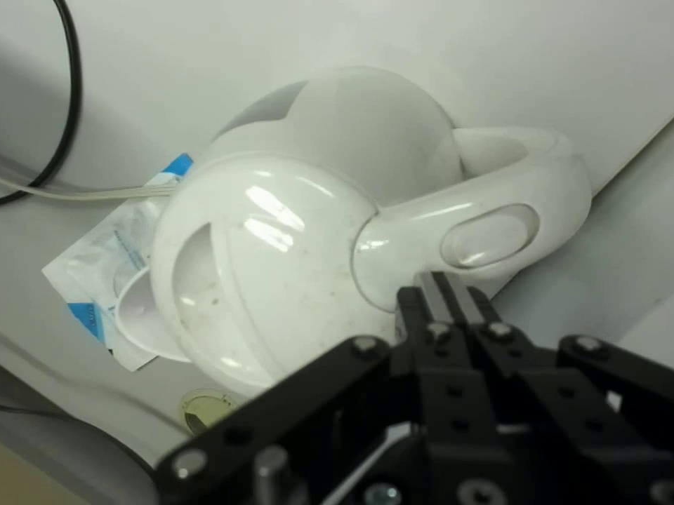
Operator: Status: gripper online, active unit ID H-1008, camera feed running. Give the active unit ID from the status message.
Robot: H-1008
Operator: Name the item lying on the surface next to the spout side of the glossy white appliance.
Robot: A white and blue packet
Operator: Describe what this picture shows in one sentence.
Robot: A white electric kettle stands on a pale surface near a white and blue packet and some cables, with a black gripper in the foreground.
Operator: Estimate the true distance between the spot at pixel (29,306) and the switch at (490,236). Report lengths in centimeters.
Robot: 51.7 cm
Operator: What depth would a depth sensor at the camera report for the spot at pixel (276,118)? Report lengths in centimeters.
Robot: 21.7 cm
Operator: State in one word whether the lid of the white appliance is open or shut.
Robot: Shut
